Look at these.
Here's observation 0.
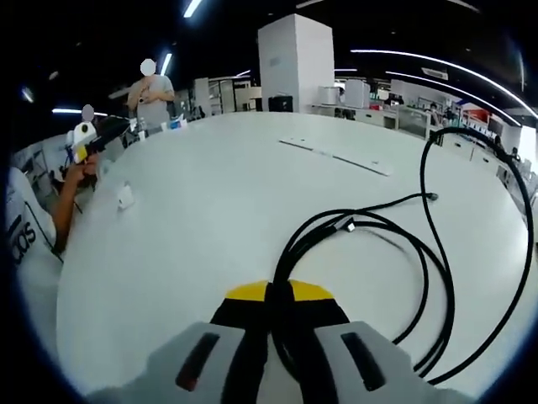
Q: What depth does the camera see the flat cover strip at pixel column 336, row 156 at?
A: Looking through the camera, the flat cover strip at pixel column 336, row 156 is about 34.5 cm away.
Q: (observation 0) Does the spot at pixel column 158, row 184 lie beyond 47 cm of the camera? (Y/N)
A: N
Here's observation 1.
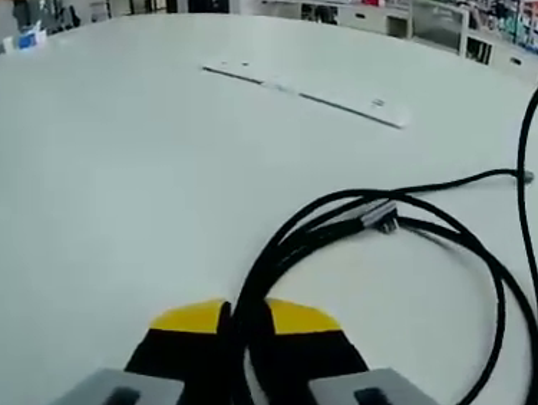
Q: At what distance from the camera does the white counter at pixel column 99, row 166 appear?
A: The white counter at pixel column 99, row 166 is at a depth of 21.4 cm.
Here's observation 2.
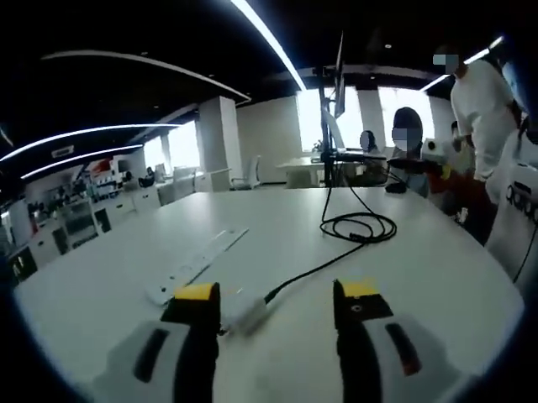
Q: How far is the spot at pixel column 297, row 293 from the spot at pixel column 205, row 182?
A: distance from the spot at pixel column 297, row 293 to the spot at pixel column 205, row 182 is roughly 303.0 cm
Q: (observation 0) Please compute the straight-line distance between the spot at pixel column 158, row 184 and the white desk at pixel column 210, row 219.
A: The distance of the spot at pixel column 158, row 184 from the white desk at pixel column 210, row 219 is about 21.1 cm.
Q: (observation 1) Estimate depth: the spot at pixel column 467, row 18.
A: Seen from the camera, the spot at pixel column 467, row 18 lies at a depth of 128.9 cm.
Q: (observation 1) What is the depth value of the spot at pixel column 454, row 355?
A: Along the camera's viewing axis, the spot at pixel column 454, row 355 is 10.6 cm out.
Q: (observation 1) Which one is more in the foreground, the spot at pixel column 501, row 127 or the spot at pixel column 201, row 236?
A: Out of the spot at pixel column 501, row 127 and the spot at pixel column 201, row 236, closest to the camera is the spot at pixel column 201, row 236.
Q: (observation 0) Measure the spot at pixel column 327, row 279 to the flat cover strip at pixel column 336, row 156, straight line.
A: distance from the spot at pixel column 327, row 279 to the flat cover strip at pixel column 336, row 156 is roughly 28.3 cm
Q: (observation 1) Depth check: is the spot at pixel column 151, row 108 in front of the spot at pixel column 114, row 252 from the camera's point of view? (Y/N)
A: N
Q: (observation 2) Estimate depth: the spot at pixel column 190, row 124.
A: The spot at pixel column 190, row 124 appears at a camera distance of 519.8 cm.
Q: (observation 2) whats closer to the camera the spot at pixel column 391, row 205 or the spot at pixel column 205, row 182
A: Of the two, the spot at pixel column 391, row 205 and the spot at pixel column 205, row 182, the one nearest the camera is the spot at pixel column 391, row 205.
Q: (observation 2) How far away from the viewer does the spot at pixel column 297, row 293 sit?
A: The spot at pixel column 297, row 293 has a depth from the camera of 21.5 cm.
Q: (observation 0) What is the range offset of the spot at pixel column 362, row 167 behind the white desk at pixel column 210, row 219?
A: The depth offset of the spot at pixel column 362, row 167 relative to the white desk at pixel column 210, row 219 is 9.6 cm.
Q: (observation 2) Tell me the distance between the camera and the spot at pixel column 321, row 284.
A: Measured from the camera, the spot at pixel column 321, row 284 is 22.4 cm away.
